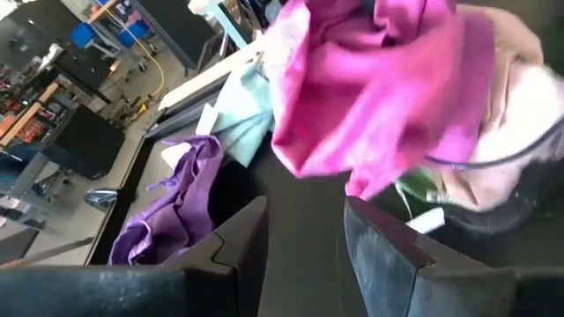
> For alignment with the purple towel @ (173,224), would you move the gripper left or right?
Left, judging by the image.
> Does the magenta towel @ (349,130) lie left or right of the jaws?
That's right.
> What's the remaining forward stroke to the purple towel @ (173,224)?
16.9 cm along the approach axis.
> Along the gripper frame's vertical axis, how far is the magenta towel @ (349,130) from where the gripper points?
You'd move 2.4 cm up.
